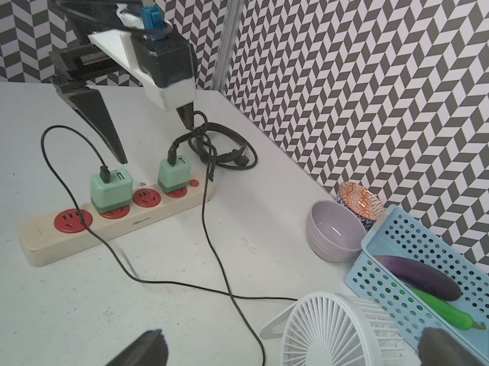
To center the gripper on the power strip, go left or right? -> left
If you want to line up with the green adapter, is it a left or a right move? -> left
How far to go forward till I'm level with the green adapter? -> 24.0 centimeters
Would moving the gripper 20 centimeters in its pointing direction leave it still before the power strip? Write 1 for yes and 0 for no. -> 1
